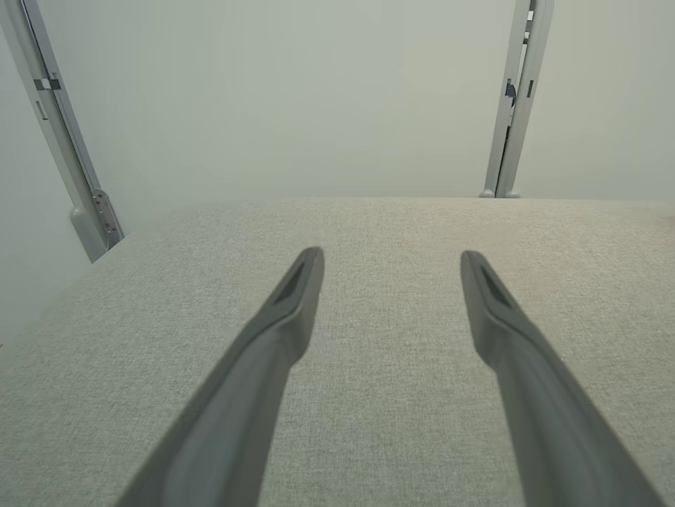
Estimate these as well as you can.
nearer item, point 614,80 vs point 471,424 = point 471,424
farther from lens, point 654,470 or point 392,223 = point 392,223
farther target (point 153,146, point 545,64) = point 153,146
point 175,152 depth estimate = 86.5 cm
spatial distance point 392,223 to point 545,64 = 60.4 cm
